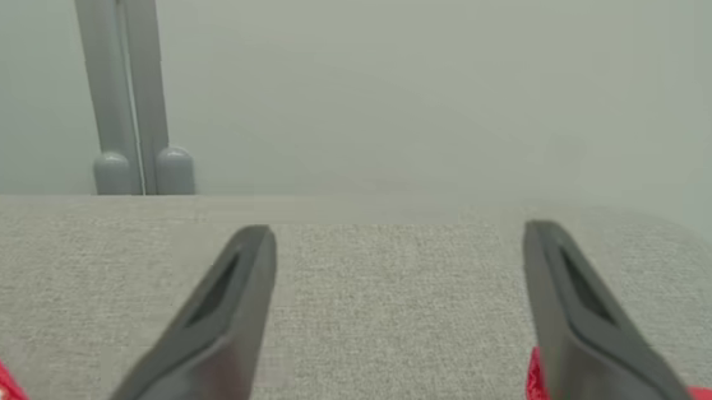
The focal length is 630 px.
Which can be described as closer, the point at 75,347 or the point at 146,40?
the point at 75,347

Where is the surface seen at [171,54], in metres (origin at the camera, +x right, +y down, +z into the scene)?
(-0.175, -0.138, 0.605)

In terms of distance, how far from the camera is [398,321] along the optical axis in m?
0.277

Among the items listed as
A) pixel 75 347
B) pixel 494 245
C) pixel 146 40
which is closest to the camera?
pixel 75 347

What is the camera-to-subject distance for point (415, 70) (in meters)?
0.653

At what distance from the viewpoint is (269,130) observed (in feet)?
2.178

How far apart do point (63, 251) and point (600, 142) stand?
2.028 ft

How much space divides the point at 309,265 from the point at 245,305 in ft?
0.715

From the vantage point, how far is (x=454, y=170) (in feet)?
2.376

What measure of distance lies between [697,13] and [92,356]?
27.27 inches

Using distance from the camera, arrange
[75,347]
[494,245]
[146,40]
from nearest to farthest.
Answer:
[75,347]
[494,245]
[146,40]

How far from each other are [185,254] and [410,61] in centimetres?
40.1

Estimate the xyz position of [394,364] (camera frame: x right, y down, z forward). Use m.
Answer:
(0.016, 0.067, 0.253)

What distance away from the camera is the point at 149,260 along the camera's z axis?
1.003 feet

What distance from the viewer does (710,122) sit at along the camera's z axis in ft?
2.459

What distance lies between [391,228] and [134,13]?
1.220 ft

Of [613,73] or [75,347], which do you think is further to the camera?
[613,73]

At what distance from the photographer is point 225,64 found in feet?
2.026

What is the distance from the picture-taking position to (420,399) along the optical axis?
0.782ft

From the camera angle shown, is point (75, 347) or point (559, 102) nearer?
point (75, 347)

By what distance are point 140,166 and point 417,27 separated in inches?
12.56

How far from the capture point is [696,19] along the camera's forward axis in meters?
0.674

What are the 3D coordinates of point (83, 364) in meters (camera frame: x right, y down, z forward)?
(-0.103, 0.064, 0.242)
